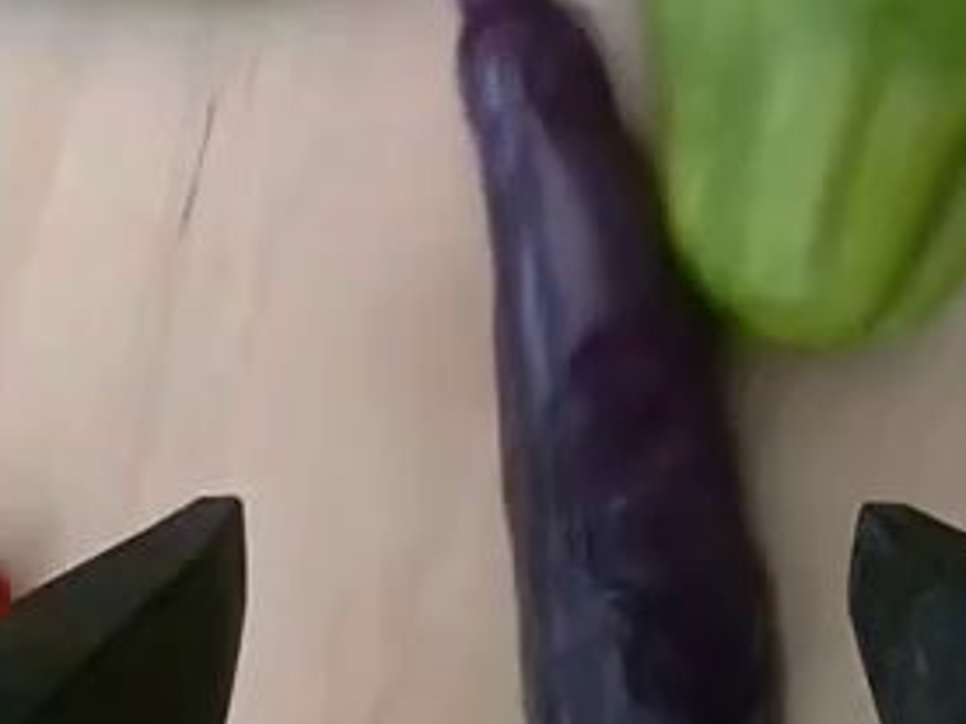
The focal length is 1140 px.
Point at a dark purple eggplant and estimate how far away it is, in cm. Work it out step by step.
Pixel: (649, 617)
Edge pixels: (501, 415), (724, 392)
Span in the image = √((724 − 501)² + (415 − 392)²) = 224 px
True span ≈ 3.5 cm
Depth = focal length × true span ÷ span in the image = 1140 × 3.5 ÷ 224 = 17.8 cm
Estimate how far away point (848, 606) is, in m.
0.092
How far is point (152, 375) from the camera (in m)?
0.216
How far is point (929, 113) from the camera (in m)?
0.146
